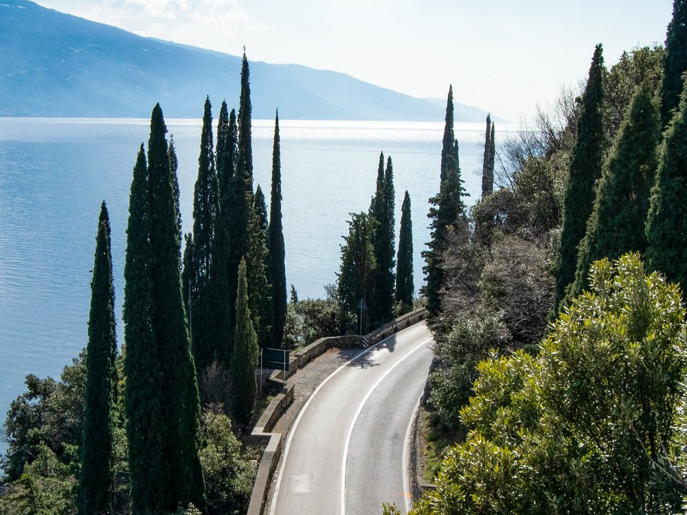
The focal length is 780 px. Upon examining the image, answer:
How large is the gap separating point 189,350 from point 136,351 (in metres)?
1.80

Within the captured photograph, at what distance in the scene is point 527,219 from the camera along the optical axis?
117 feet

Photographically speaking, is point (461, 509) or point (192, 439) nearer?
point (461, 509)

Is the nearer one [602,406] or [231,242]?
[602,406]

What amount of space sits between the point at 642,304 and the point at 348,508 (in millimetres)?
15306

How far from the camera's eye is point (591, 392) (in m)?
8.92

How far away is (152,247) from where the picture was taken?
24.0 m

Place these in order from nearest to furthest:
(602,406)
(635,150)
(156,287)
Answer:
(602,406) < (635,150) < (156,287)

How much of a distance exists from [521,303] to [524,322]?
0.69m

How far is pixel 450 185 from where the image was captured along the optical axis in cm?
4446

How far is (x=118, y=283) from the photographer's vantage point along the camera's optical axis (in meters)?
64.1

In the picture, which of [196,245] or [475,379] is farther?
[196,245]

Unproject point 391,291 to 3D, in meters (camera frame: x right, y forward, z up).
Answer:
(3.17, 52.46, -2.36)

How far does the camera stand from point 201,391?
32799mm

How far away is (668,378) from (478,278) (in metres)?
23.7

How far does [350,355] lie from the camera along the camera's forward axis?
40.9 meters

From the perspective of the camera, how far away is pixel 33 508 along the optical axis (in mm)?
28279

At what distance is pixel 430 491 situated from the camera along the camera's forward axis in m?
9.79

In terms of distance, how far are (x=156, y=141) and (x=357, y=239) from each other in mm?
25405

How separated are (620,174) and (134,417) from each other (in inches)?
588

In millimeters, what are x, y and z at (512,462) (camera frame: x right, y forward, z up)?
(1936, 8871, -2360)

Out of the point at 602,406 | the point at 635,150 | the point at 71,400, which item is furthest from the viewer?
the point at 71,400

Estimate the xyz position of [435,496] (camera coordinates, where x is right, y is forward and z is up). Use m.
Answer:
(1.14, 9.45, -2.95)
